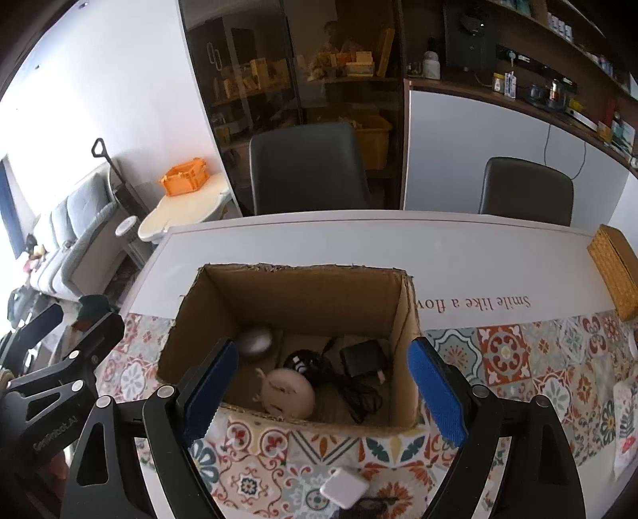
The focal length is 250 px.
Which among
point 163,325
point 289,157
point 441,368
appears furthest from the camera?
point 289,157

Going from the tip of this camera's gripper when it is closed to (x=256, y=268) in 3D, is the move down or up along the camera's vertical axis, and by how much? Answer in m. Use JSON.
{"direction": "up", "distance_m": 0.043}

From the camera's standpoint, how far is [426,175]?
87.1 centimetres

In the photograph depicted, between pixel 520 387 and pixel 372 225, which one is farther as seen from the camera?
pixel 372 225

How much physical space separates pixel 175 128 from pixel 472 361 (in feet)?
5.91

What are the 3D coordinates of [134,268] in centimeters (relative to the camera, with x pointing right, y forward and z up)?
(-160.2, 164.1, 5.9)

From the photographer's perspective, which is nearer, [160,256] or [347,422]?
[347,422]

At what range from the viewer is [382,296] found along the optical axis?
0.846 ft

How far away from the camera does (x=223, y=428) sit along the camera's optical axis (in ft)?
0.91

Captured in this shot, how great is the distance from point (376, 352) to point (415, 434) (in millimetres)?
126

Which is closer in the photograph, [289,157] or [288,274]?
[288,274]

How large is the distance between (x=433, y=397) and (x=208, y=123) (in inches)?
47.16

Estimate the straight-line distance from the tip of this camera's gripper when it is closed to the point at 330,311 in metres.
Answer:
0.17

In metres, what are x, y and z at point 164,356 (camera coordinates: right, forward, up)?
(-0.155, 0.194, -0.080)

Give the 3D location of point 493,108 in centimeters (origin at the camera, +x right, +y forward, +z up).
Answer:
(62.9, 58.5, 61.4)

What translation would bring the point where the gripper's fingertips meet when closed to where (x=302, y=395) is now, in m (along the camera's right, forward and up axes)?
(-0.025, 0.130, -0.102)

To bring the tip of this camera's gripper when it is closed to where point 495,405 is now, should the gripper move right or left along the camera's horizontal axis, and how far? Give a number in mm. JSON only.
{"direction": "right", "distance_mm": 57}

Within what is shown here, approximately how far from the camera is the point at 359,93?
2.674 ft

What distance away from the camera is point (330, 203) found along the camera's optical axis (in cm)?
82.0

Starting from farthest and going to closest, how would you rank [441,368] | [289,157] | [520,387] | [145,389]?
[289,157]
[145,389]
[520,387]
[441,368]

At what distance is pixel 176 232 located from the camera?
601 mm

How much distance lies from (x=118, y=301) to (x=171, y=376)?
6.232 feet

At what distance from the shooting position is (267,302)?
0.975 ft

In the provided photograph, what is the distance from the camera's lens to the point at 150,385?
1.053ft

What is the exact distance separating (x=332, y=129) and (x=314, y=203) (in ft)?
0.87

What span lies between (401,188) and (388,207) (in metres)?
0.23

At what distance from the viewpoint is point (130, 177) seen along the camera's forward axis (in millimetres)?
1425
